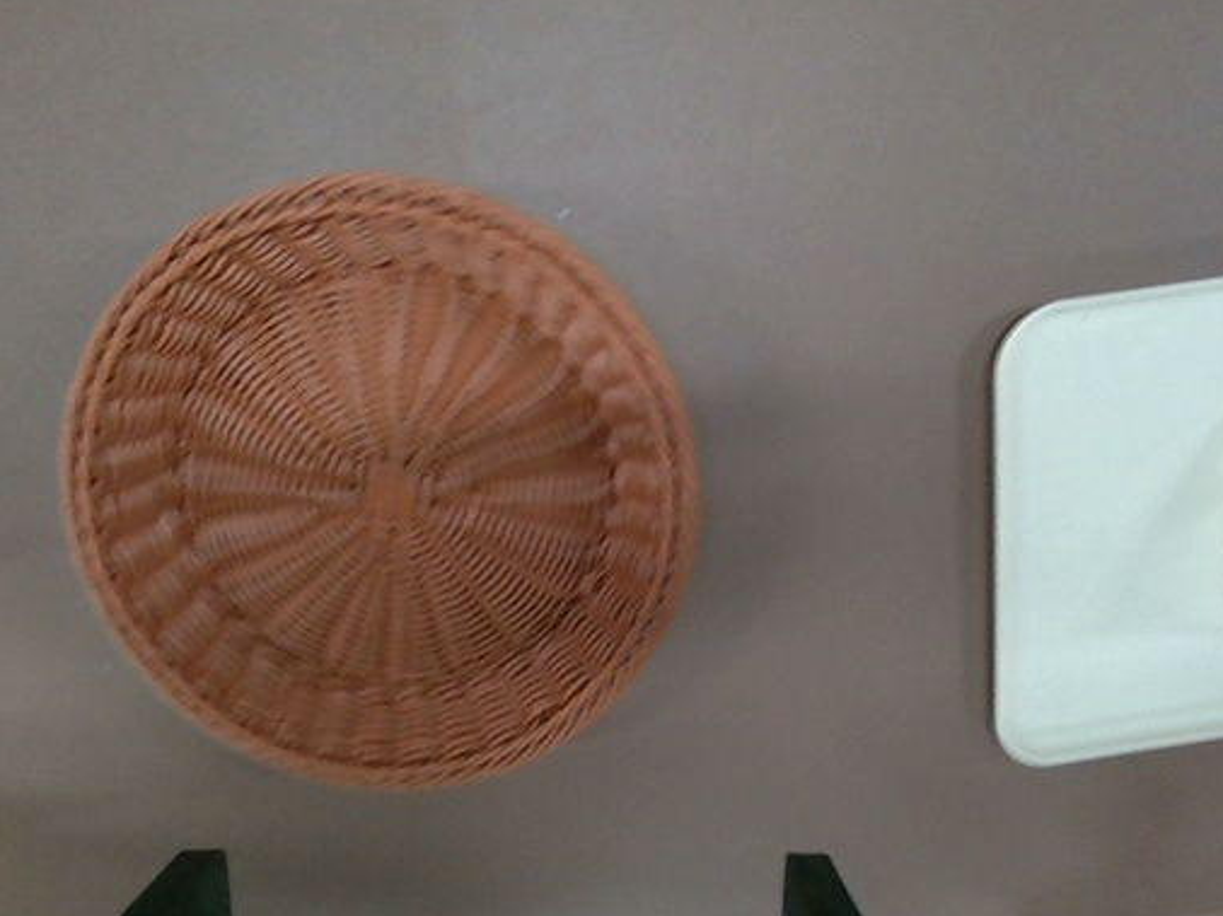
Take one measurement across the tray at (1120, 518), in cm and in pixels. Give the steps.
True span ≈ 26.5 cm
Opposite edges: (1172, 288), (1172, 745)
Span in pixels = 745 - 288 = 457 px
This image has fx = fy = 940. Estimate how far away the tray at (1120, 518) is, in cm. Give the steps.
Depth = focal length · true span / span in pixels = 940 · 26.5 / 457 = 54.5 cm
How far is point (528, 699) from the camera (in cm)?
48.9
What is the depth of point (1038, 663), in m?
0.54
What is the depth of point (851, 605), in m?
0.52
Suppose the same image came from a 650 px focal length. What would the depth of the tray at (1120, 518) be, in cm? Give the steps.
Depth = focal length · true span / span in pixels = 650 · 26.5 / 457 = 37.7 cm
